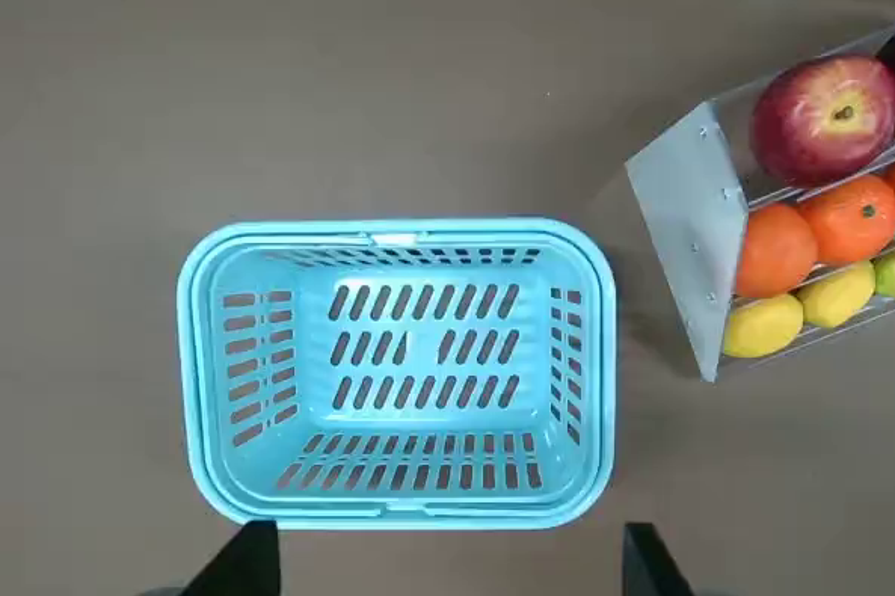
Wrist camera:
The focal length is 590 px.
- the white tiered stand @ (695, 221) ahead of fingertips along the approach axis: 12.8 inches
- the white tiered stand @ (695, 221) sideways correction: 6.6 inches to the right
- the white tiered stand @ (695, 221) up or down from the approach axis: up
